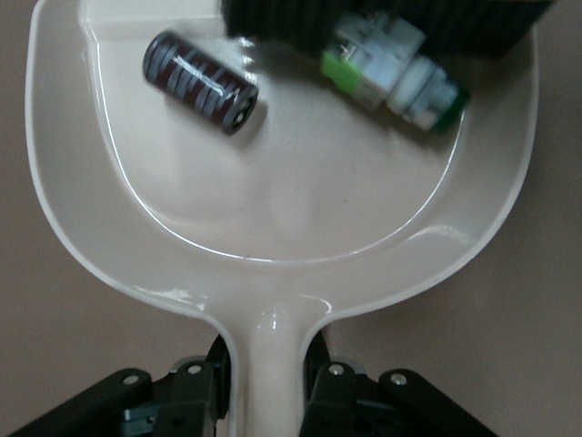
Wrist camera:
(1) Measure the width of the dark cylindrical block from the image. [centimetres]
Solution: 2.7 cm.
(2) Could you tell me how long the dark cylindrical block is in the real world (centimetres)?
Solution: 6.0 cm.
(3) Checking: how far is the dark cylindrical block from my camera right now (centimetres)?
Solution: 17.5 cm.
